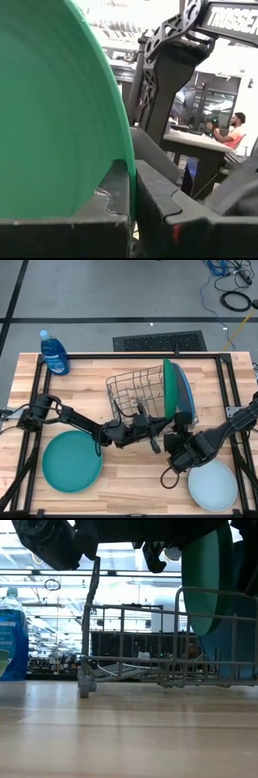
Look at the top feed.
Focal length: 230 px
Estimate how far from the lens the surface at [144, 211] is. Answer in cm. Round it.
8
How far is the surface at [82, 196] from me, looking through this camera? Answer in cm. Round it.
14
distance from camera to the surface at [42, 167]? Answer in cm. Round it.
14
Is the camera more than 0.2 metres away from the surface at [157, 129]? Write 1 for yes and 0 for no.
1
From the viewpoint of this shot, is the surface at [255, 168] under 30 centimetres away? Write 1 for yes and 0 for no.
1
